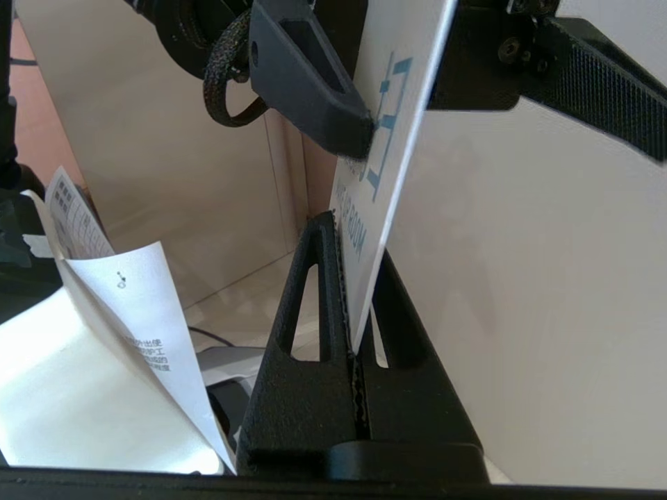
Which one's further back, pixel (618, 392) or pixel (242, 392)? Return JSON. Answer: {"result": "pixel (242, 392)"}
What's the distance from my viewpoint to pixel (69, 435) (inches)? Return JSON. Answer: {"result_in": 10.3}
How far from the camera would you say pixel (658, 328) is (inches)? Return JSON. Answer: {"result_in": 16.8}
